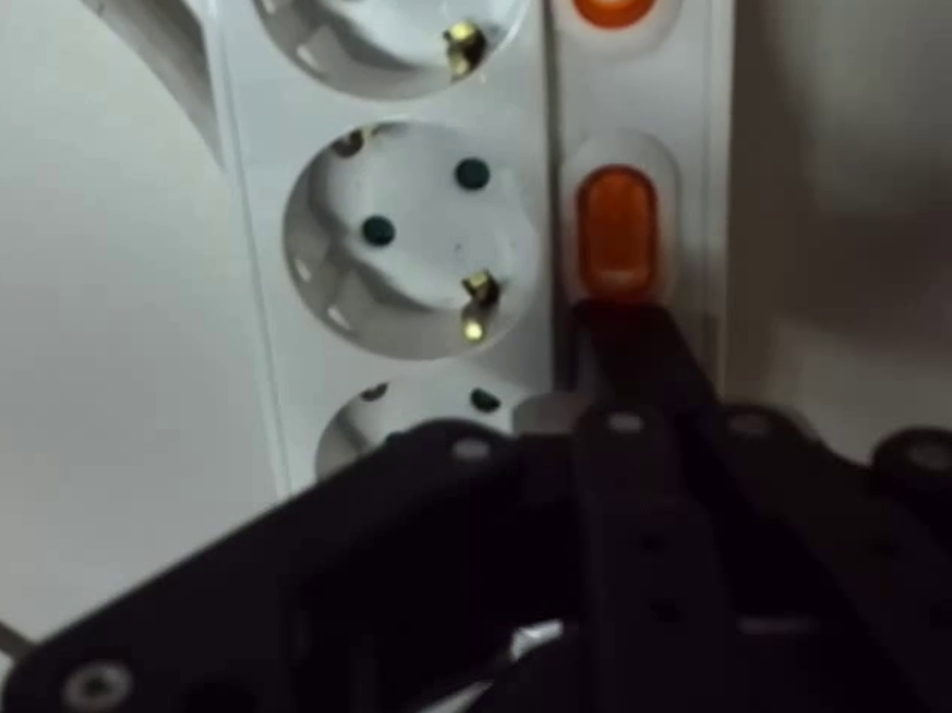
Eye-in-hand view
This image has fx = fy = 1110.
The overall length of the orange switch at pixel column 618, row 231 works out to 0.021 m.
